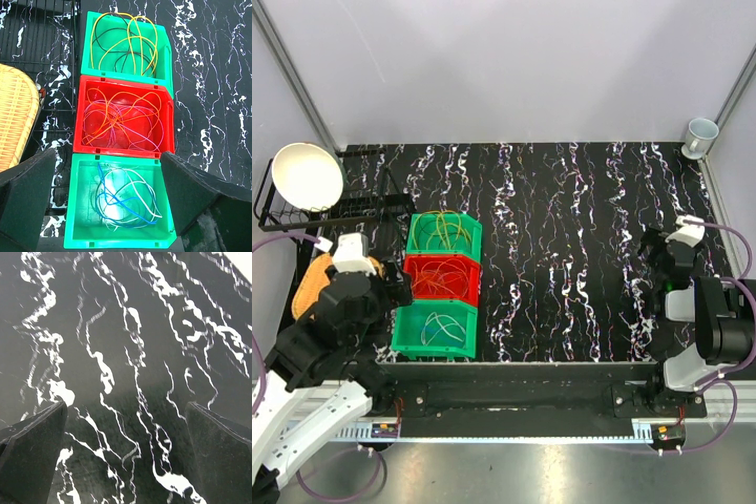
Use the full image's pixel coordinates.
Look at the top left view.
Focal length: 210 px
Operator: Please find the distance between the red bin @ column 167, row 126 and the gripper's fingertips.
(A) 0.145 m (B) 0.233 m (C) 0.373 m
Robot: (B)
